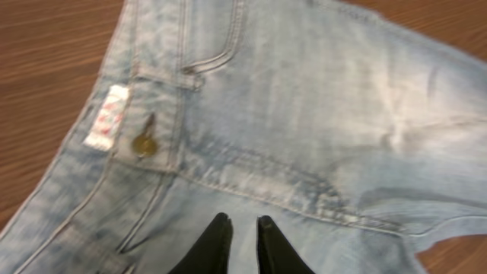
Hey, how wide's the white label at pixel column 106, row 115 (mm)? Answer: I'd put it at 17 mm.
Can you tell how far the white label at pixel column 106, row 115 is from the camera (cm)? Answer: 18.8 cm.
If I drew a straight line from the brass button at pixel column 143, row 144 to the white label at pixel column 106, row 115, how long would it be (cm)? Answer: That's roughly 3.6 cm.
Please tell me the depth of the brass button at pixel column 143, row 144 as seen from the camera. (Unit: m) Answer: The camera is 0.190 m from the brass button at pixel column 143, row 144.
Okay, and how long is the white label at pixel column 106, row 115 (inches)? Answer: Around 2.1 in long.
